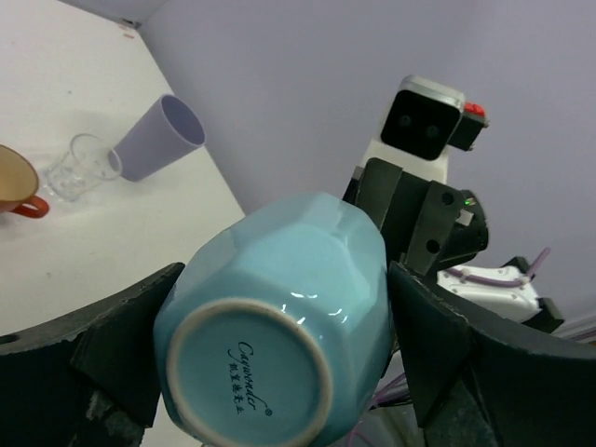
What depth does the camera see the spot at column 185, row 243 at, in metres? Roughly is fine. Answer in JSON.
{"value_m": 0.60}
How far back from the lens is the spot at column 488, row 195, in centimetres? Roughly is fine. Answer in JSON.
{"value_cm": 72}
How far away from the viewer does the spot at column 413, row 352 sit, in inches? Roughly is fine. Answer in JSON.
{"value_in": 5}
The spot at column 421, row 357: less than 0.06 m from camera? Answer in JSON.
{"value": false}
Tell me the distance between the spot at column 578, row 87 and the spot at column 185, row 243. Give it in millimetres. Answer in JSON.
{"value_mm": 740}
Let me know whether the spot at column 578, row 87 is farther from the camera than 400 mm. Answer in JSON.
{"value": true}
